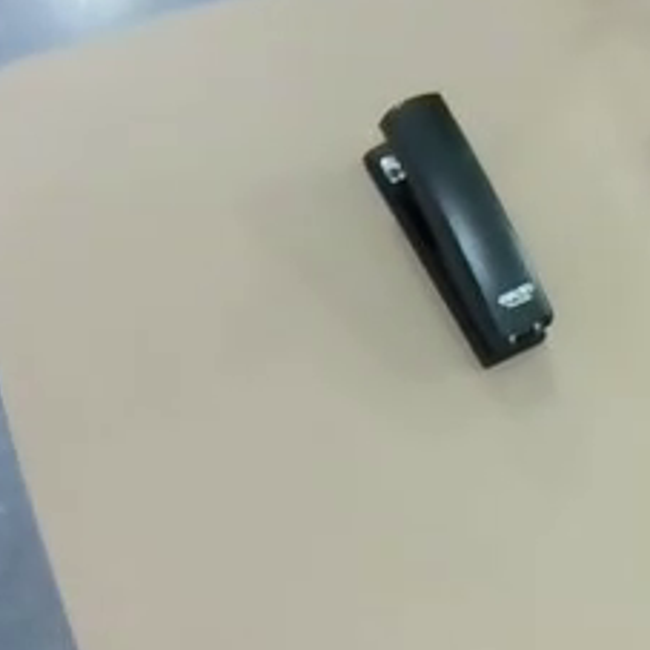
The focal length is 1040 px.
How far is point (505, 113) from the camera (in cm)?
49.8
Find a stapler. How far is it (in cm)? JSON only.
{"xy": [465, 230], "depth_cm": 42.6}
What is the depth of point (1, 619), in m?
1.295
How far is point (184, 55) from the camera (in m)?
0.488
